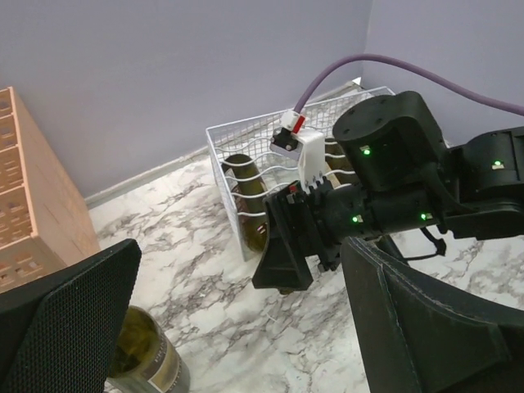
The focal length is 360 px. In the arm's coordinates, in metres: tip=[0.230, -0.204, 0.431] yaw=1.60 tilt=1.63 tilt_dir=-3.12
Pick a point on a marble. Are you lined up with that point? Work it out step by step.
Marble: pixel (259, 339)
Going straight down, the gripper lands: below the image
Offset right in the image ≈ -0.004 m
Offset up in the image ≈ 0.126 m
Image right, in the arm's axes = (cos(yaw), sin(yaw)) = (cos(1.60), sin(1.60)) = (-0.029, 1.000)
Image up, in the arm's axes = (-sin(yaw), cos(yaw)) = (-1.000, -0.029)
Move = offset right · image right + offset up · image up = -0.004 · (-0.029, 1.000) + 0.126 · (-1.000, -0.029) = (-0.126, -0.008) m
Target = tip + move = (0.230, -0.204) + (-0.126, -0.008) = (0.104, -0.212) m
Distance to move = √((-0.126)² + (-0.008)²) = 0.126 m
Lined up (within 0.02 m)? 0.126 ≥ 0.02, so no
